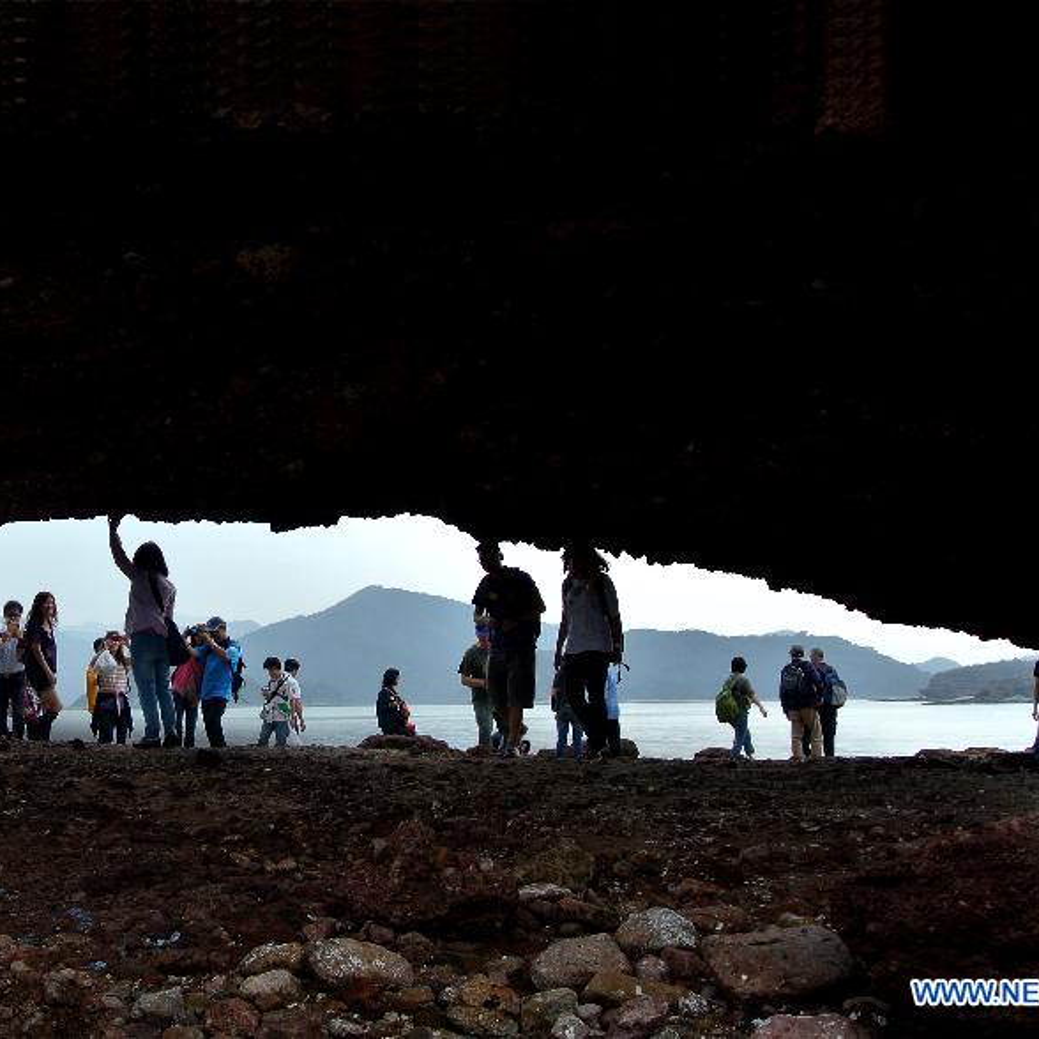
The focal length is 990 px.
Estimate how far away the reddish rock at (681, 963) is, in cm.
340.0
